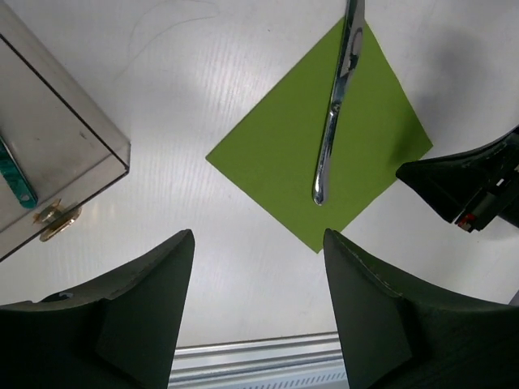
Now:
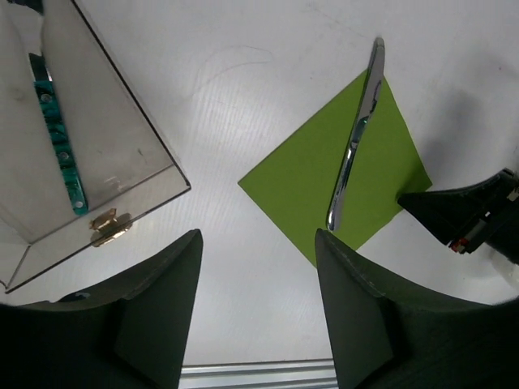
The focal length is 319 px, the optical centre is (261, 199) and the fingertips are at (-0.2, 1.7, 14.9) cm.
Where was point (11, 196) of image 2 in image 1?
out of view
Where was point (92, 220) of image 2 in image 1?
[37, 212]
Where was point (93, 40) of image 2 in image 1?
out of view
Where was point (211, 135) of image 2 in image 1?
[159, 109]
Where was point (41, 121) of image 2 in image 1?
out of view
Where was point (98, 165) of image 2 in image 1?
[39, 153]
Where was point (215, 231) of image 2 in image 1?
[184, 212]
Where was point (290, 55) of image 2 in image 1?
[241, 6]
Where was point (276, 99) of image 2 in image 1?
[230, 60]
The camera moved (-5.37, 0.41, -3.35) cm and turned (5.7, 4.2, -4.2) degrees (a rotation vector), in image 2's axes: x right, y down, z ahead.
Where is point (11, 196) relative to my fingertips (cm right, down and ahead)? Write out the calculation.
Same point in image 1: out of view, so can't triangulate
Depth by eye: about 26.6 cm
Right of the camera: about -21.1 cm
Down from the camera: about -0.3 cm
Offset = (right, down, depth) - fingertips = (-21.1, -0.3, 26.6) - (-0.2, 1.7, 14.9) = (-20.9, -2.0, 11.7) cm
Would the fingertips close on that exact spot? no
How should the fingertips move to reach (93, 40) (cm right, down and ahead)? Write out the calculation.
Same point in image 1: out of view, so can't triangulate
Depth by eye: about 24.3 cm
Right of the camera: about -13.0 cm
Down from the camera: about -12.3 cm
Offset = (right, down, depth) - fingertips = (-13.0, -12.3, 24.3) - (-0.2, 1.7, 14.9) = (-12.8, -14.0, 9.4) cm
Would the fingertips close on that exact spot? no
